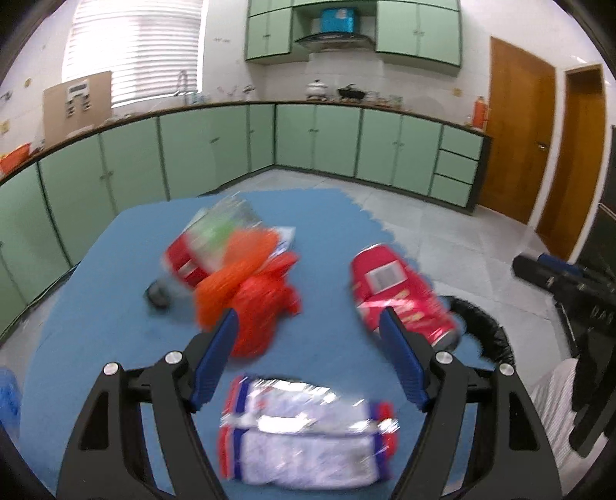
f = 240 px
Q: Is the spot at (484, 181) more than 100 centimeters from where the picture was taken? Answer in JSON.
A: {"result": true}
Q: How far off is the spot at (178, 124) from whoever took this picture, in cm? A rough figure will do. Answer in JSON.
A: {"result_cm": 130}
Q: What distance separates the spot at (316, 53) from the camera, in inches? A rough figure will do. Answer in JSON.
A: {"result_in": 82}
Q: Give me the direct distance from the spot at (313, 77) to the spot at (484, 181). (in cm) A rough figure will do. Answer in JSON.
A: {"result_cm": 234}
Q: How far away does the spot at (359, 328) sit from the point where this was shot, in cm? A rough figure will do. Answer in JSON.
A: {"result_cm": 23}
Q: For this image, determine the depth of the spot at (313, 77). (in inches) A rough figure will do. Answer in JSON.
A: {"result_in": 90}
